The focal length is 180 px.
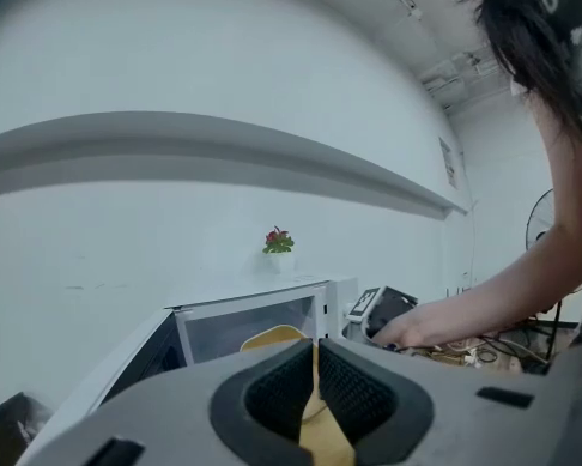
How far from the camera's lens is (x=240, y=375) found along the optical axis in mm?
61

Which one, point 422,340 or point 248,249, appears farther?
point 248,249

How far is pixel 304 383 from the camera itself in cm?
8.7

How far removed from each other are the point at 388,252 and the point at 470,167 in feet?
7.512

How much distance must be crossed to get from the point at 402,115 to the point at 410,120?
0.395 ft

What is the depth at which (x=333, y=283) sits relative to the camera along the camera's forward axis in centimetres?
42.0

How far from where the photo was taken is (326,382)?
0.277 ft

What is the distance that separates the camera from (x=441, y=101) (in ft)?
5.893

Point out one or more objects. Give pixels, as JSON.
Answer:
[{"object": "container", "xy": [274, 337]}]

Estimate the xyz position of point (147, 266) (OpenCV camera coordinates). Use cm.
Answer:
(-46.8, 10.1, 51.0)

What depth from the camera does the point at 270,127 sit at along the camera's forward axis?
23.12 inches

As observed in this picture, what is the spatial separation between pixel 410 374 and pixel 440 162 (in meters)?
2.054

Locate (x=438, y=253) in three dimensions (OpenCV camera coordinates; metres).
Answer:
(1.465, 0.185, 1.446)

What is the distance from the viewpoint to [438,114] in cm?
170.5

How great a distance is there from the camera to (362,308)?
23.8 centimetres

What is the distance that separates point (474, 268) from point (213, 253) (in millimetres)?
2973

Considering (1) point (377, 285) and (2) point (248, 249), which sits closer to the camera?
(2) point (248, 249)

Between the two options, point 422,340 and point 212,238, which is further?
point 212,238
